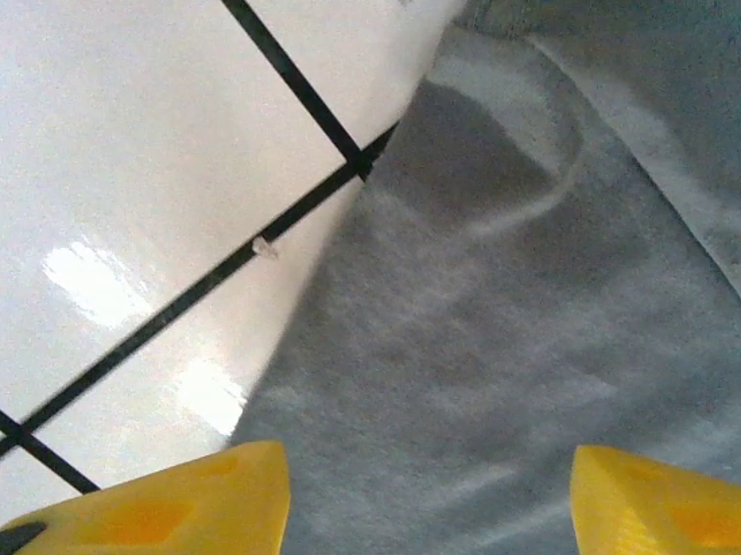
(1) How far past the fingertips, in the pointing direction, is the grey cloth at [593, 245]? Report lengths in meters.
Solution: 0.057 meters.
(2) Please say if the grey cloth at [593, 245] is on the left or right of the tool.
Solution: Right.
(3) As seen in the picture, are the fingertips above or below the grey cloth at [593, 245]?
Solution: Below.
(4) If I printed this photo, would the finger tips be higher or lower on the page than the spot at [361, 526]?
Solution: Higher.
